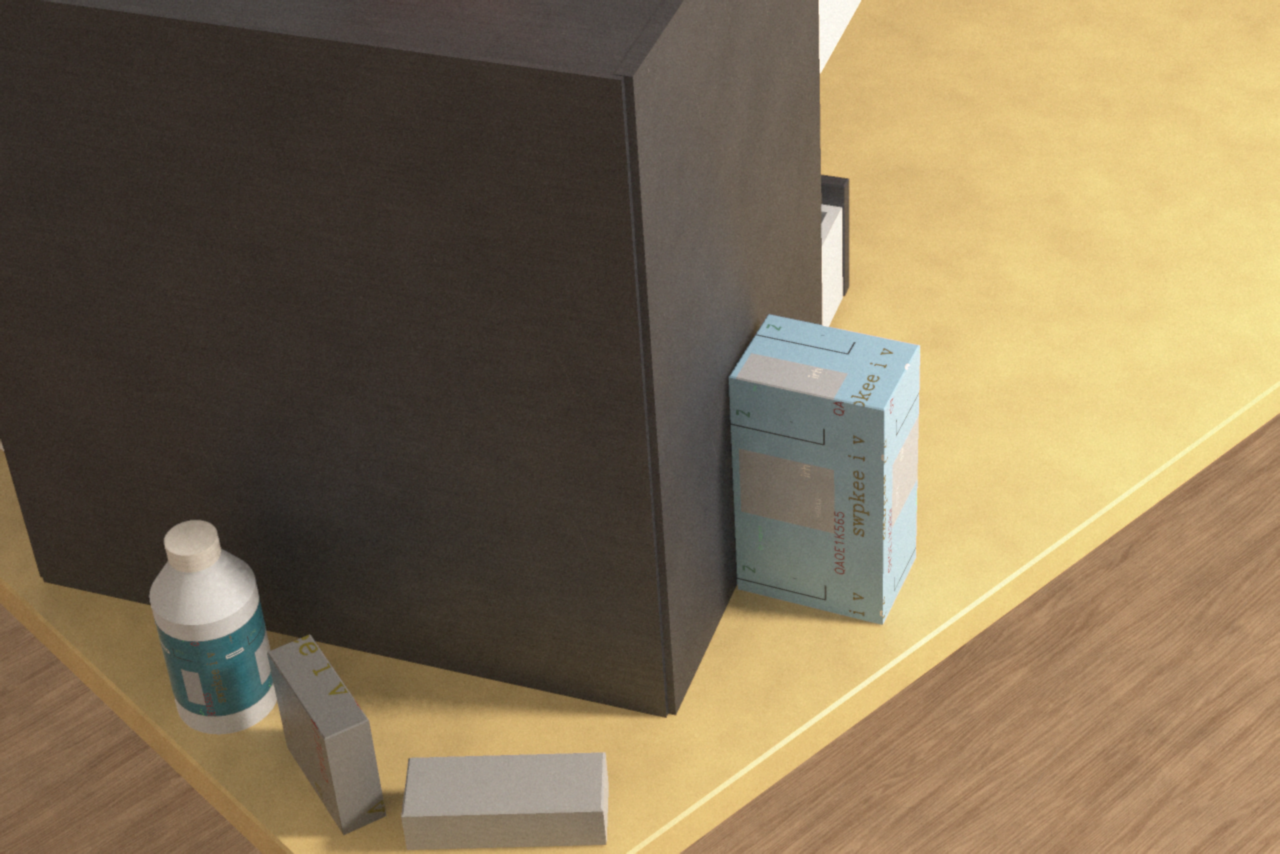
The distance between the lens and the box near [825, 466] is 1.4 m.
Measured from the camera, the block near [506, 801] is 1.3 m away.
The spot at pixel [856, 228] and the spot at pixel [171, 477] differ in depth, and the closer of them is the spot at pixel [171, 477].
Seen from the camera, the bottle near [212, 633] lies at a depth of 1.4 m.
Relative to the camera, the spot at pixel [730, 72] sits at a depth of 1.3 m.
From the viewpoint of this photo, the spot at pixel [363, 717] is 1.3 m away.
